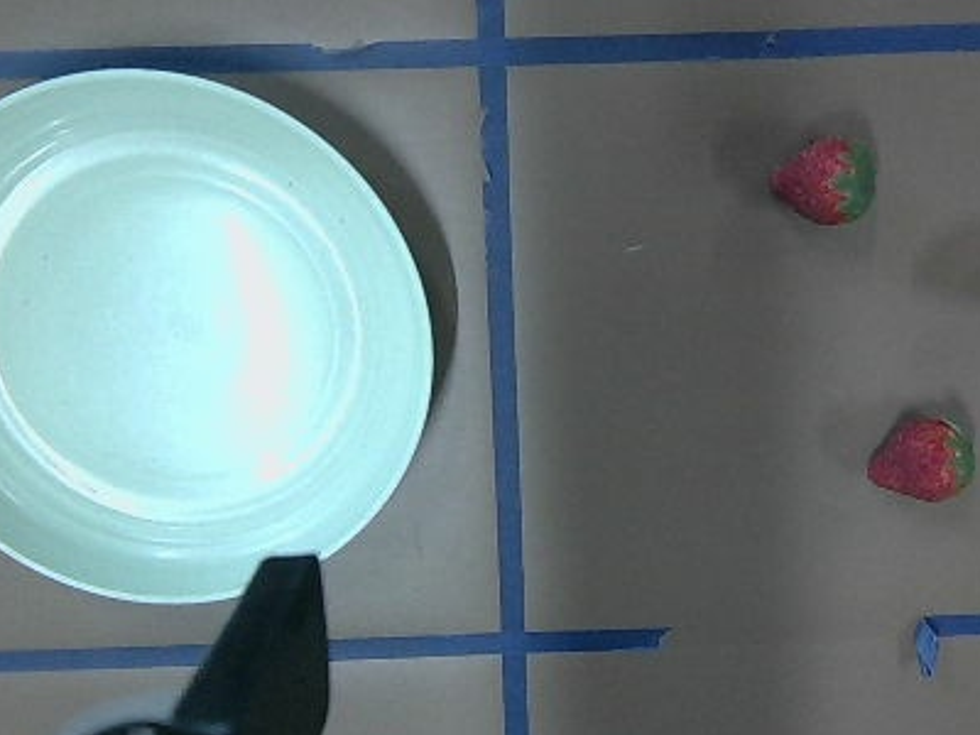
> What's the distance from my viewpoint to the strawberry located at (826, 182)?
40.7 centimetres
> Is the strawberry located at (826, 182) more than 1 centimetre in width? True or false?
True
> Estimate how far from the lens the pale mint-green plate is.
43.2 centimetres
